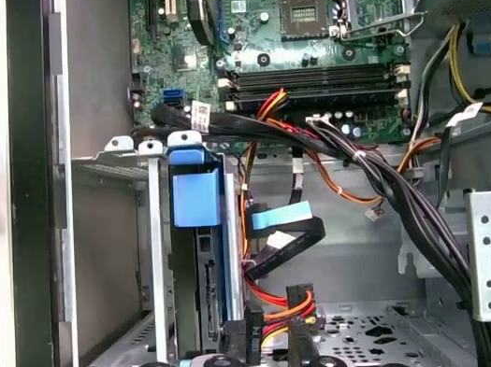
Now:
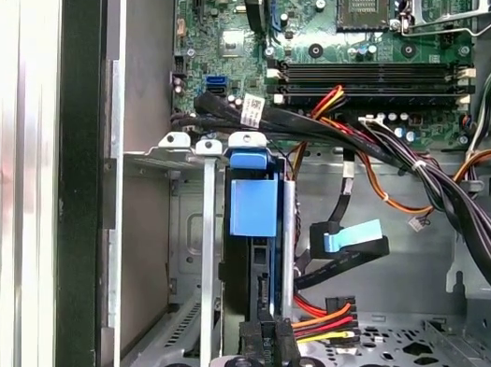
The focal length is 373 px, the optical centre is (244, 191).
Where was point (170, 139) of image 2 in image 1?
[115, 143]
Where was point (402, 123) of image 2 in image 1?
[348, 120]
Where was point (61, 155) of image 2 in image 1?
[12, 164]
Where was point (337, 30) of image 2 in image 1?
[281, 39]
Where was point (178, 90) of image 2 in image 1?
[136, 105]
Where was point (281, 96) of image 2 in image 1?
[232, 103]
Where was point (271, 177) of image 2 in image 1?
[211, 171]
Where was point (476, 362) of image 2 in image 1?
[430, 337]
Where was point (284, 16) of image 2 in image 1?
[231, 30]
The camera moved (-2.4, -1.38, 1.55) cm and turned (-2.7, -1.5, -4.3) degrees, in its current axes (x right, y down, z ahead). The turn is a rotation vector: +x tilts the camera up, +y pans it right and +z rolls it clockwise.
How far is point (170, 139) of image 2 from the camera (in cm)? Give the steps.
In image 1: (115, 143)
Lens distortion: small
With the camera's turn undone = (115, 143) rotated by (2.7, 1.5, 4.3) degrees = (129, 116)
Parallax in x = 129 - 170 = -41 px
Pixels from centre = 129 - 244 = -115 px
Depth = (focal length * move right - pixels from centre * move ahead) / parallax = (373 * (-2.4) - (-115) * 1.55) / (-41) = (-895.2 - (-178.25)) / (-41) = -716.95 / (-41) = 17.5 cm
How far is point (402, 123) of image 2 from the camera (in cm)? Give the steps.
In image 1: (348, 120)
Lens distortion: small
With the camera's turn undone = (348, 120) rotated by (2.7, 1.5, 4.3) degrees = (365, 110)
Parallax in x = 365 - 402 = -37 px
Pixels from centre = 365 - 244 = 121 px
Depth = (focal length * move right - pixels from centre * move ahead) / parallax = (373 * (-2.4) - 121 * 1.55) / (-37) = (-895.2 - 187.55) / (-37) = -1082.75 / (-37) = 29.3 cm
